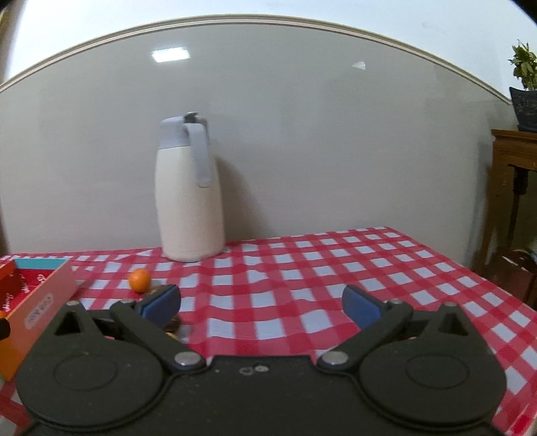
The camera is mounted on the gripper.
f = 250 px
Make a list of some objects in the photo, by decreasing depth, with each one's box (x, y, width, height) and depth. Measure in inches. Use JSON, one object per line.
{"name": "white thermos jug", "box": [155, 112, 70, 150], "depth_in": 16.4}
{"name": "orange fruit", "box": [128, 268, 23, 25], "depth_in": 13.0}

